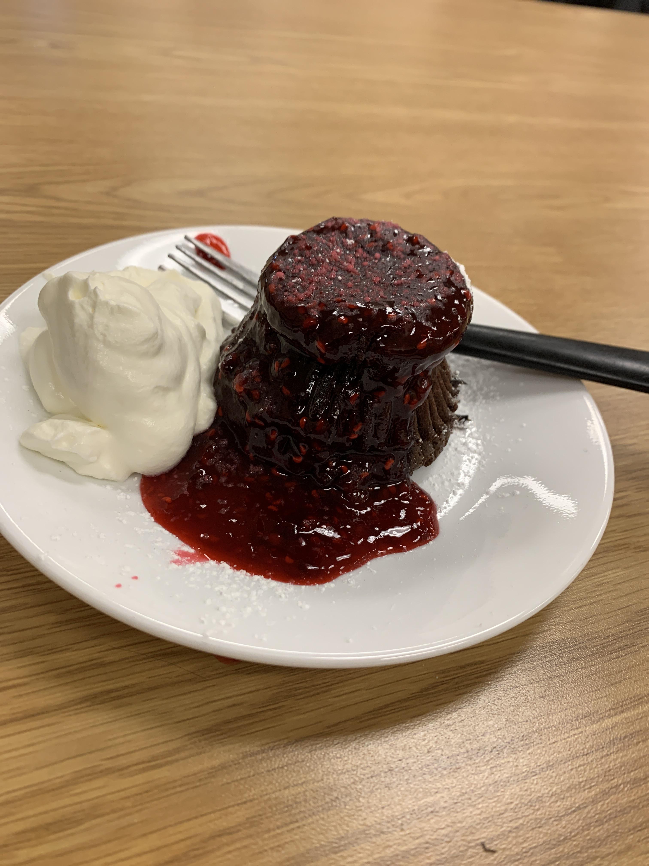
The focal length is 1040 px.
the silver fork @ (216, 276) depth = 33.0 cm
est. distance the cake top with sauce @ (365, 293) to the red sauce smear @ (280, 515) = 6.2 cm
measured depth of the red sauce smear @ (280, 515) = 27.3 cm
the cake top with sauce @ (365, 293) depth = 26.9 cm
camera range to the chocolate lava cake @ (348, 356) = 26.8 cm
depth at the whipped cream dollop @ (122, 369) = 26.1 cm
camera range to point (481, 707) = 24.8 cm
